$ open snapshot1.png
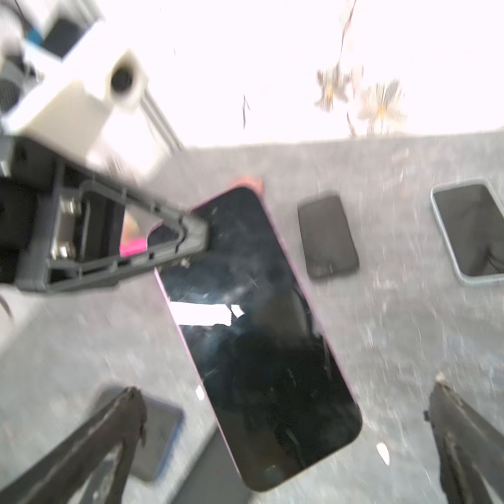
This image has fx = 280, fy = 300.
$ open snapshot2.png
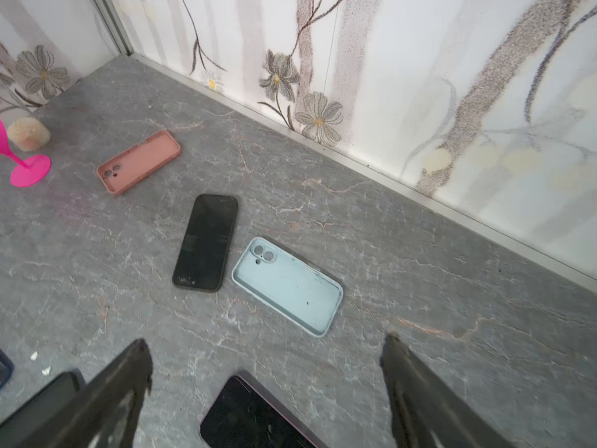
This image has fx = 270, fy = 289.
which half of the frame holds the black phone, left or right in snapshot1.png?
Right

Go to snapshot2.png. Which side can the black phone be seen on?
Left

